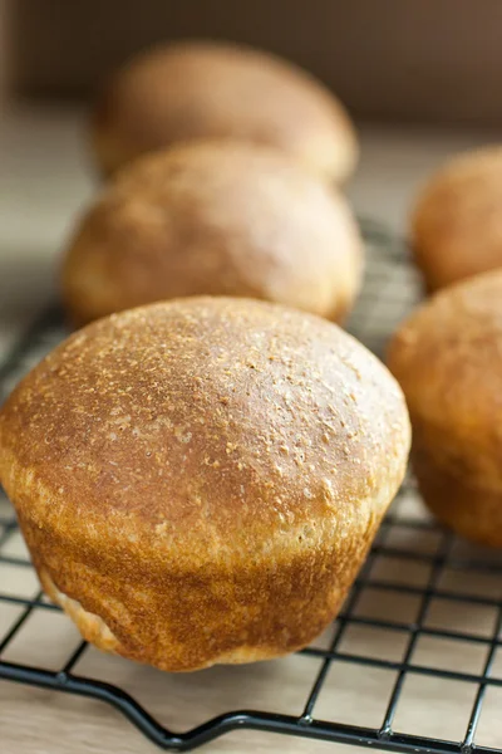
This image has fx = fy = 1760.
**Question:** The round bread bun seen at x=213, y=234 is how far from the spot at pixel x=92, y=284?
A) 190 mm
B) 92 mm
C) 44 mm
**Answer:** C

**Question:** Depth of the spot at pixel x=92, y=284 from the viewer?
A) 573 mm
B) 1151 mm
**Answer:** A

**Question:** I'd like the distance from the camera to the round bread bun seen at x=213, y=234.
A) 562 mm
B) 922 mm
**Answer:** A

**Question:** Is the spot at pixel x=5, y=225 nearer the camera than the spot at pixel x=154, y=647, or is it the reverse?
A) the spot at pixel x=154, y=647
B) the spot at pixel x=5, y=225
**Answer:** A

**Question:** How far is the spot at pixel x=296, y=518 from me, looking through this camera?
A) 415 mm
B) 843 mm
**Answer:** A

